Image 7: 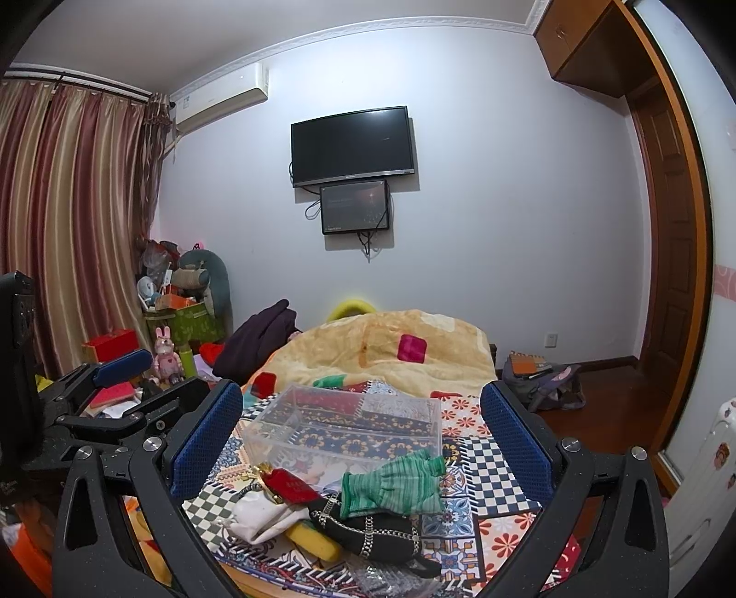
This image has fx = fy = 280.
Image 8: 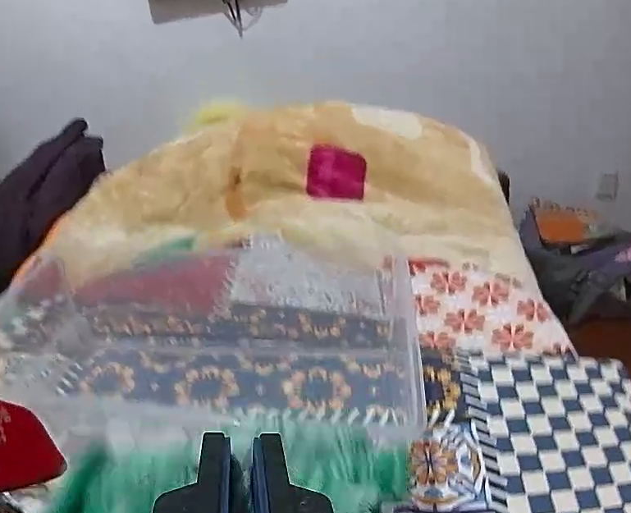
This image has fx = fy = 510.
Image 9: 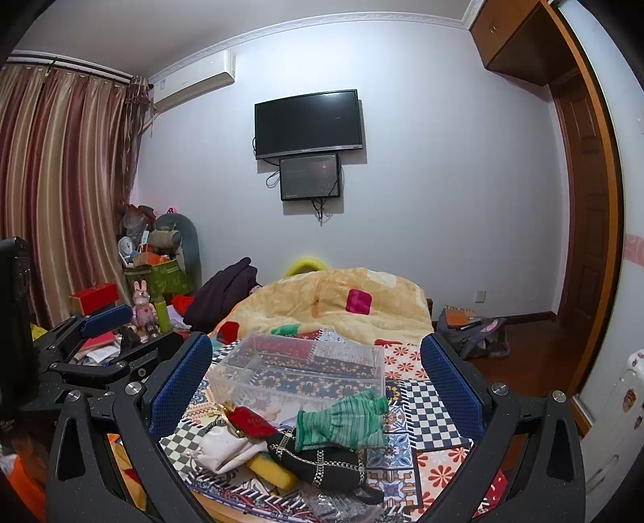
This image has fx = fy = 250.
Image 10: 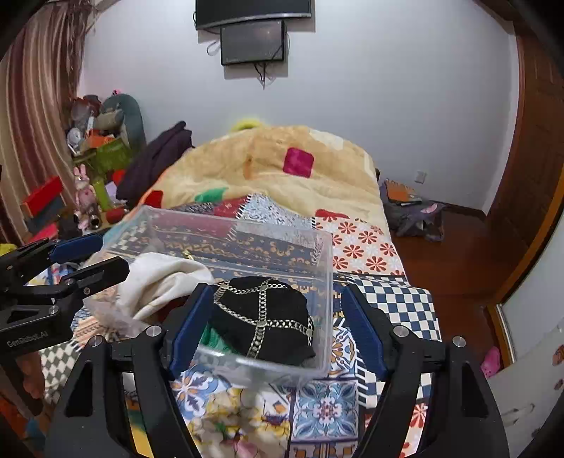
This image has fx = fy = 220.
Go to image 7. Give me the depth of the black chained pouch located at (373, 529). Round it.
21 centimeters
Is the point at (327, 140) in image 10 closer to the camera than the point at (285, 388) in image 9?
no
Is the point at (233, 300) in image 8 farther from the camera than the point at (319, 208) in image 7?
no
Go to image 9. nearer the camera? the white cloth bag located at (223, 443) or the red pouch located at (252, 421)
the white cloth bag
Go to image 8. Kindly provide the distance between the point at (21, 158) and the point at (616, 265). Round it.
195 centimeters
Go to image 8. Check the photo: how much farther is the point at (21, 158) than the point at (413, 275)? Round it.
104 centimeters
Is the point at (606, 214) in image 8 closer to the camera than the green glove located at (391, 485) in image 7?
no
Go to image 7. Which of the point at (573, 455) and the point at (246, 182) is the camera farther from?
the point at (246, 182)
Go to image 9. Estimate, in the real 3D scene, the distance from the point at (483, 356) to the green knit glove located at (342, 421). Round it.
144 centimeters
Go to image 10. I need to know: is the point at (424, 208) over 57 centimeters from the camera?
yes
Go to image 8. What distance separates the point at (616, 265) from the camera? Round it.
119 centimeters
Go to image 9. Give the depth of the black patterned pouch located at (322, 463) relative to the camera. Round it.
21 centimeters
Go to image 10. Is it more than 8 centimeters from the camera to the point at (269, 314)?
yes
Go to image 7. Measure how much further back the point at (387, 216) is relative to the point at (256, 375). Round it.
67 centimeters
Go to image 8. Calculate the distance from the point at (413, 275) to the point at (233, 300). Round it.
23 centimeters
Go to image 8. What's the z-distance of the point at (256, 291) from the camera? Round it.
46 centimeters
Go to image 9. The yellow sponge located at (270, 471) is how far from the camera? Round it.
21 centimeters
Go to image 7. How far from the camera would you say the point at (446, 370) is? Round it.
77 centimeters
